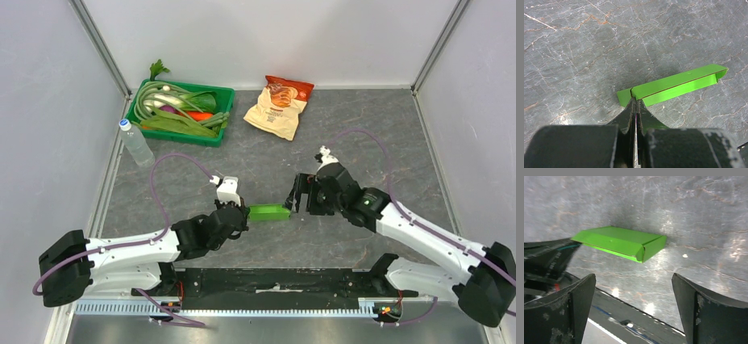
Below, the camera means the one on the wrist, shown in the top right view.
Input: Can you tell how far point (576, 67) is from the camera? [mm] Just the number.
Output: 214
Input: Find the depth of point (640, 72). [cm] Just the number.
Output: 24.4
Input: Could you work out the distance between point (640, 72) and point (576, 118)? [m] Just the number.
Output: 0.126
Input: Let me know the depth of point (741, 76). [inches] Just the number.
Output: 12.3
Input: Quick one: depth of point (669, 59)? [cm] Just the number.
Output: 26.5
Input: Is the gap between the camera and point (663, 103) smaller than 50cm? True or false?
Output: true
